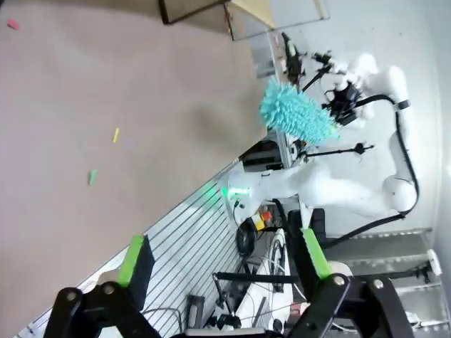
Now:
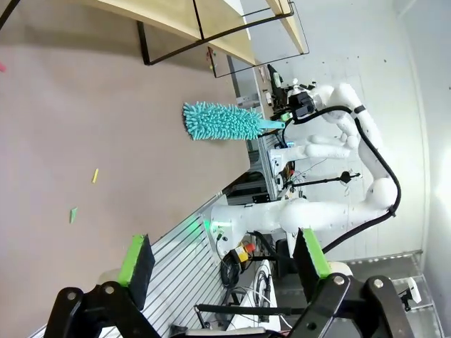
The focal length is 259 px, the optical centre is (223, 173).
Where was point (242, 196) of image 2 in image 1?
[255, 165]
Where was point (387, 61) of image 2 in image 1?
[404, 34]
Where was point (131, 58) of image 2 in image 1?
[149, 18]
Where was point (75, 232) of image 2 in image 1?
[92, 196]
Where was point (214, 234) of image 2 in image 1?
[231, 201]
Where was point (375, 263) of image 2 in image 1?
[385, 238]
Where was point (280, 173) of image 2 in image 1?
[294, 143]
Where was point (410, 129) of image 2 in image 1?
[424, 105]
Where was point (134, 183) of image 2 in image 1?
[154, 144]
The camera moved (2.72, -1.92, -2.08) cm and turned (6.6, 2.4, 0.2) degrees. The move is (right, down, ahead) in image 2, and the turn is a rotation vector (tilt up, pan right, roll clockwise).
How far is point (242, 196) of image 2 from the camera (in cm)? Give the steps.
In image 1: (255, 165)
Lens distortion: small
Corrected for the turn = (255, 165) rotated by (-6.6, -2.4, -0.2) degrees = (244, 195)
Disparity in x = 244 - 242 = 2 px, too small to triangulate
Estimated depth ≈ 229.9 cm
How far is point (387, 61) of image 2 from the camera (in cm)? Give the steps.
In image 1: (404, 34)
Lens distortion: too large to triangulate
Estimated depth ≈ 270.3 cm
